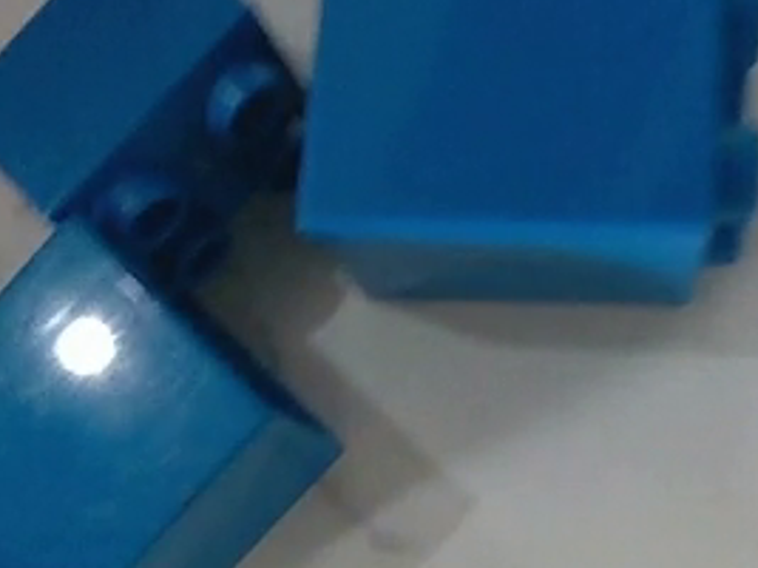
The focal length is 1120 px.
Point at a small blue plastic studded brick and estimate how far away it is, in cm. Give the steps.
Pixel: (143, 103)
Opposite edges: (56, 217), (247, 7)
Apparent size = sqrt((247 - 56)**2 + (217 - 7)**2) = 284 px
True size ~ 2.9 cm
Distance from the camera = focal length * true size / apparent size = 1120 * 2.9 / 284 = 11.4 cm
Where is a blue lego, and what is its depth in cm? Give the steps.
Pixel: (532, 134)
Opposite edges: (315, 98), (741, 106)
Apparent size = sqrt((741 - 315)**2 + (106 - 98)**2) = 426 px
True size ~ 4.0 cm
Distance from the camera = focal length * true size / apparent size = 1120 * 4.0 / 426 = 10.5 cm
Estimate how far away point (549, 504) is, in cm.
12.9
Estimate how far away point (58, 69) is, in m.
0.120
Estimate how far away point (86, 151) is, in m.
0.118
